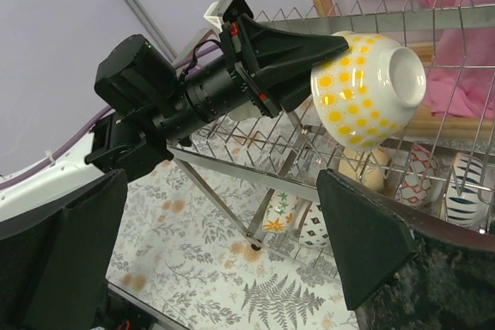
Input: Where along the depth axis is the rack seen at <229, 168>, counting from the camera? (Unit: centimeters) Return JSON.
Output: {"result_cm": 38.2}
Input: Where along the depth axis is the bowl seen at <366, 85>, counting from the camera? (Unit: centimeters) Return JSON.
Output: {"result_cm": 28.3}
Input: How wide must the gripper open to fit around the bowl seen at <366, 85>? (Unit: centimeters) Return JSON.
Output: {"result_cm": 8.9}
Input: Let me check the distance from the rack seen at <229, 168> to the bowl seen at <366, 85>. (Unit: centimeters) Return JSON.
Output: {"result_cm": 17.1}
